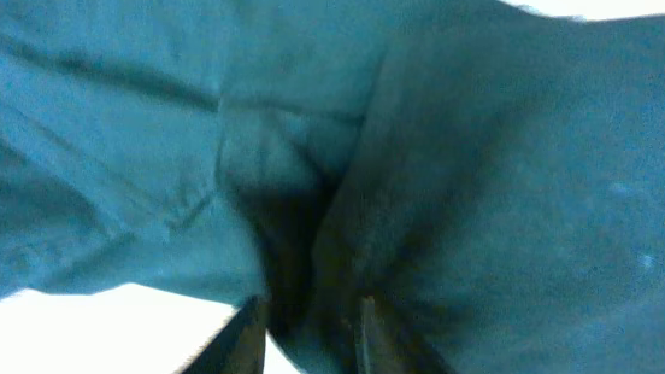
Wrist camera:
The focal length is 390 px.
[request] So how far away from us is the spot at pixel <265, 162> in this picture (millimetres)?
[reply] ~191 millimetres
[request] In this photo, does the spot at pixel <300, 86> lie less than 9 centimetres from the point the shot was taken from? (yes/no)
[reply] no
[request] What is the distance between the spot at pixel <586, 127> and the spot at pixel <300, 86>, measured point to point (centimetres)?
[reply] ~12.6 centimetres
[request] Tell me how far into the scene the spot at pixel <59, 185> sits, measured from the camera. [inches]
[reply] ~7.8 inches
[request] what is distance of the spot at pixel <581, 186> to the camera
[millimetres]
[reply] ~174 millimetres
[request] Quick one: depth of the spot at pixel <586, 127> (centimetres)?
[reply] ~16.7 centimetres
